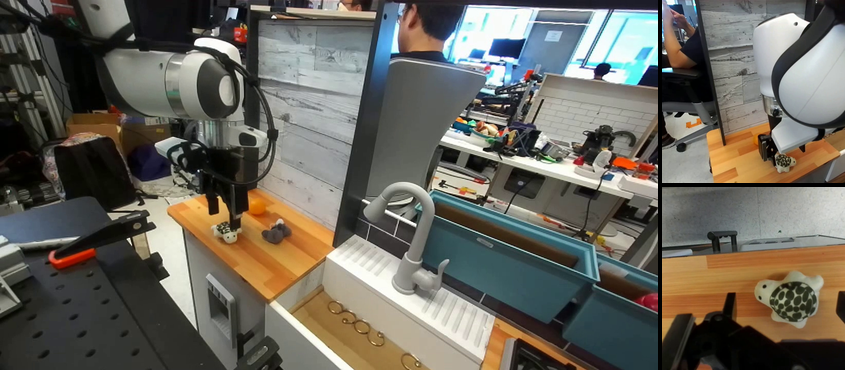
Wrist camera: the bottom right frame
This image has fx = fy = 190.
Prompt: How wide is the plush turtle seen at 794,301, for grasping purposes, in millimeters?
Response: 68 mm

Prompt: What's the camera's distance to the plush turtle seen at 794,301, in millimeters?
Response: 179 mm

